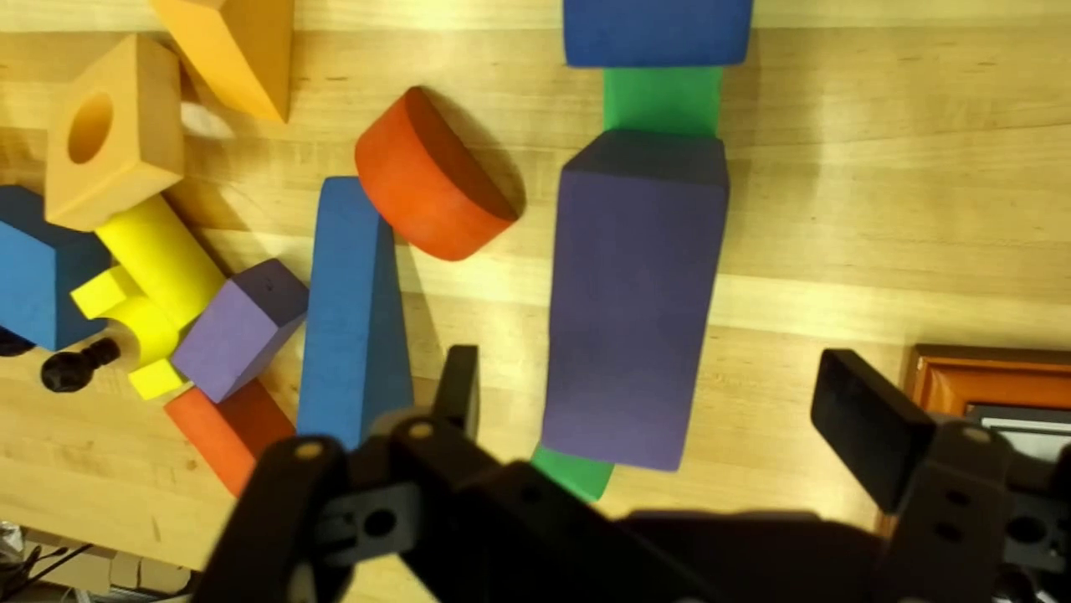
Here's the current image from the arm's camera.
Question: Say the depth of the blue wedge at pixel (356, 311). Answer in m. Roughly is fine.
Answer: roughly 0.31 m

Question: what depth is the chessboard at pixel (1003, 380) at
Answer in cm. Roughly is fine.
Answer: roughly 26 cm

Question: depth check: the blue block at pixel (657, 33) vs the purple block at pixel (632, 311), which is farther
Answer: the purple block

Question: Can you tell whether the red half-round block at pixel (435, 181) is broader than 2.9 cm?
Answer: yes

